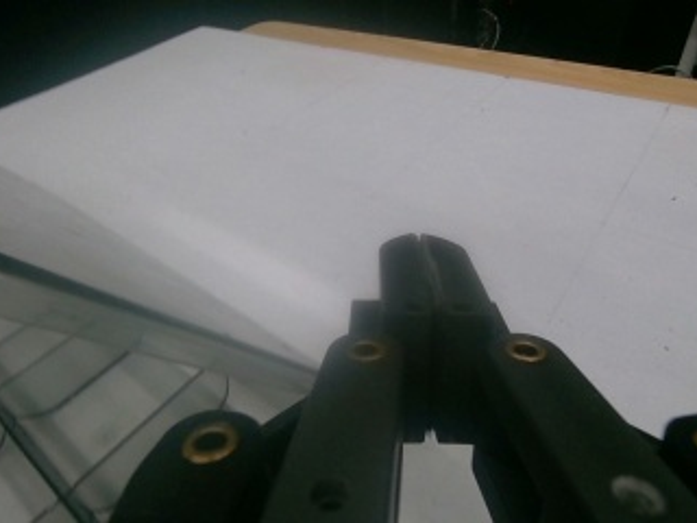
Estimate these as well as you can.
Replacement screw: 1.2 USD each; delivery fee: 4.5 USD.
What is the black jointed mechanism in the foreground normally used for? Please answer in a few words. Grasping and holding objects
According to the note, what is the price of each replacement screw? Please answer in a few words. 1.2 USD each
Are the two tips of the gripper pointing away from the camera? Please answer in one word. Yes
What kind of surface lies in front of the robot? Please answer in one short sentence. It is a plain, flat white surface.
From where this photo was taken, how far away is the spot at (595, 25)? Roughly is fine. 1.35 metres
camera to the spot at (83, 369) distance pls
Roughly is fine. 0.21 metres
Measure the spot at (83, 369) to the spot at (528, 293), straight line. Roughly is fine. 0.20 metres
